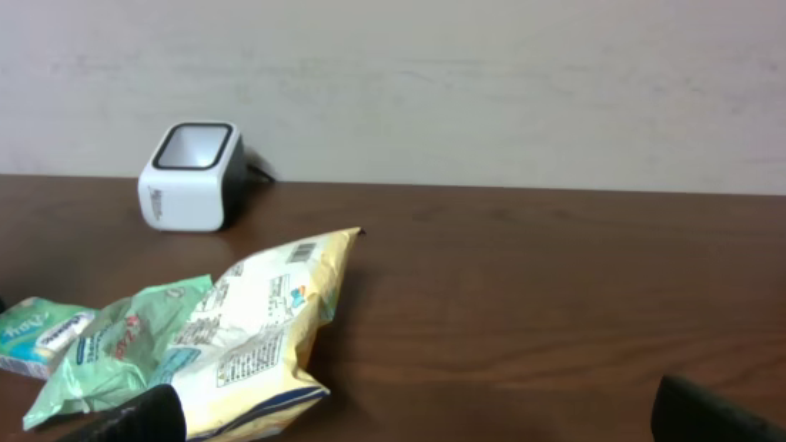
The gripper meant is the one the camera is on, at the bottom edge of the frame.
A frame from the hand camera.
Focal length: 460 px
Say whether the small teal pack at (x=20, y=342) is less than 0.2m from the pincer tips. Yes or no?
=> no
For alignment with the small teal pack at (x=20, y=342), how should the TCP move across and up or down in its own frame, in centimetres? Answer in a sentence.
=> The alignment correction needed for the small teal pack at (x=20, y=342) in the gripper's own frame is 26.0cm to the left and 11.0cm down.
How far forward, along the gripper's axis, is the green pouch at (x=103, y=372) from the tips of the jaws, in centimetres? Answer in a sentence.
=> The axial distance from the jaws to the green pouch at (x=103, y=372) is 14.7cm.
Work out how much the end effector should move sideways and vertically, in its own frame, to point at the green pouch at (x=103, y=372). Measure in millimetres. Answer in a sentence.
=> To line the gripper up with the green pouch at (x=103, y=372) in its own frame, it should move 183mm to the left and 107mm down.
